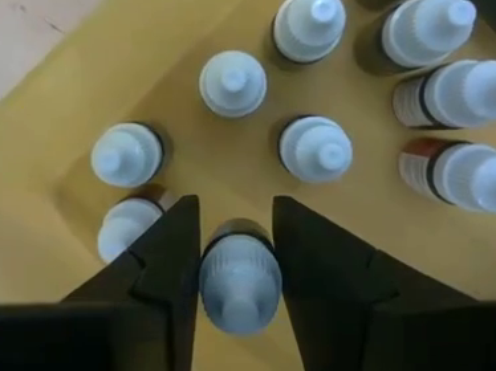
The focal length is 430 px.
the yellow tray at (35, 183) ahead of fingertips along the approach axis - 44 millimetres
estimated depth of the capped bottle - 82 millimetres
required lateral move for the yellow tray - left
